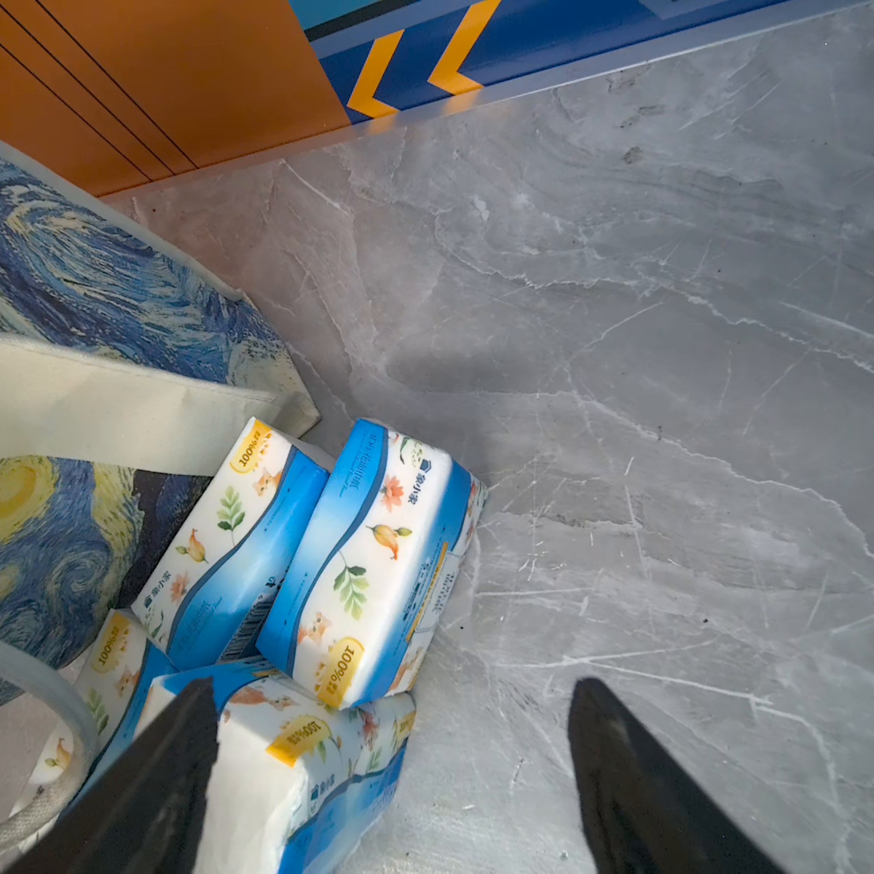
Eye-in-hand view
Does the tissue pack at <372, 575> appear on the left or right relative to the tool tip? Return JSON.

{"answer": "left"}

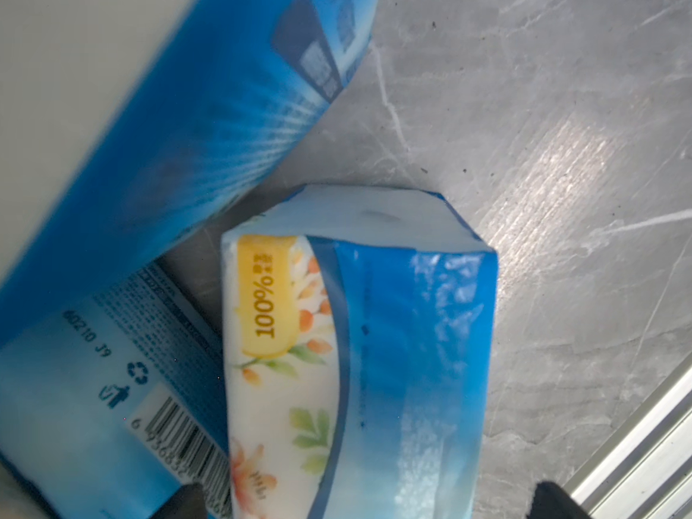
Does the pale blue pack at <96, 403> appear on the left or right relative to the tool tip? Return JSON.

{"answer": "left"}

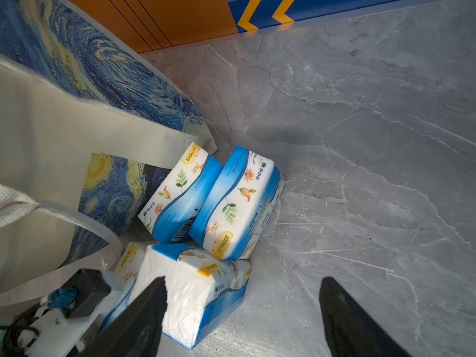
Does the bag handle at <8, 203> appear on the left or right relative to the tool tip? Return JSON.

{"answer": "left"}

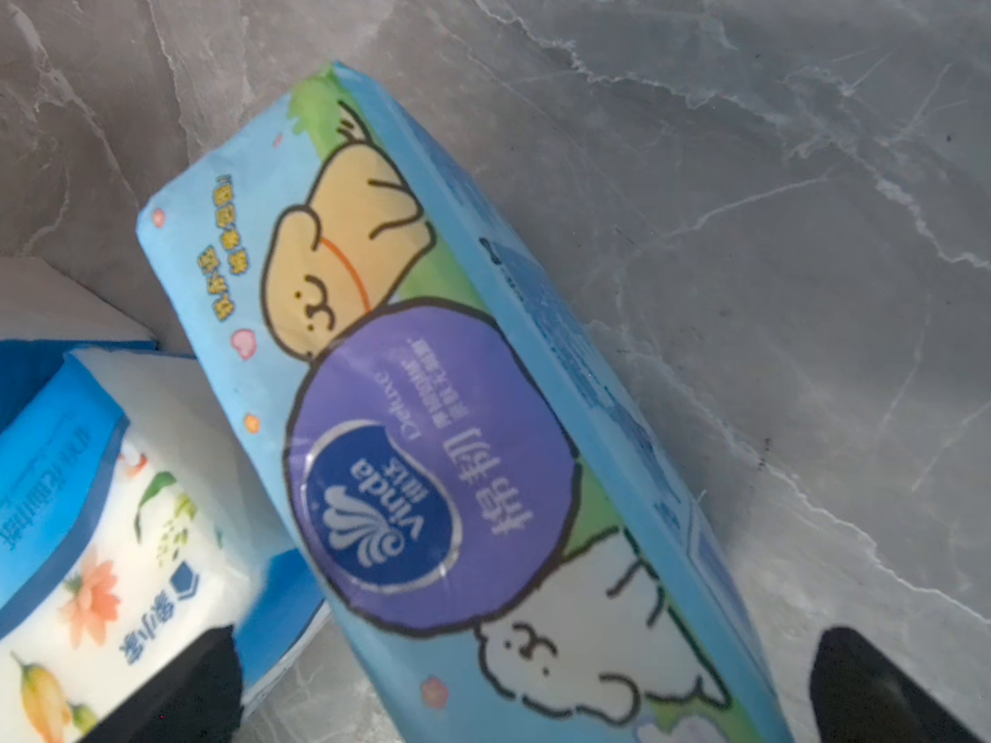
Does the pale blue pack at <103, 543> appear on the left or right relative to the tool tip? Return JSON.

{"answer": "left"}

